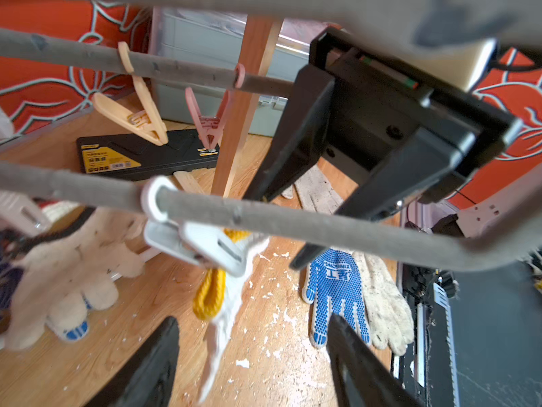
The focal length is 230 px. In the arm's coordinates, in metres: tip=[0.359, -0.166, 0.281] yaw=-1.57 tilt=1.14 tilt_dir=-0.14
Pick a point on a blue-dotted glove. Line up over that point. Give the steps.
Blue-dotted glove: pixel (332, 290)
Spot straight below the gripper: (191, 365)
Error right in the picture ≈ 0.235 m
Error up in the picture ≈ 0.108 m
Picture right, in the arm's axes = (cos(yaw), sin(yaw)) = (cos(-1.57), sin(-1.57)) = (0.001, -1.000)
Picture up, in the arm's axes = (-sin(yaw), cos(yaw)) = (1.000, 0.001)
Move = error right × picture right + error up × picture up = 0.235 × (0.001, -1.000) + 0.108 × (1.000, 0.001) = (0.108, -0.235) m
New position = tip + move = (0.359, -0.166) + (0.108, -0.235) = (0.467, -0.401) m
Distance to move = √(0.108² + (-0.235)²) = 0.259 m
Already lined up (within 0.02 m)? 0.259 ≥ 0.02, so no
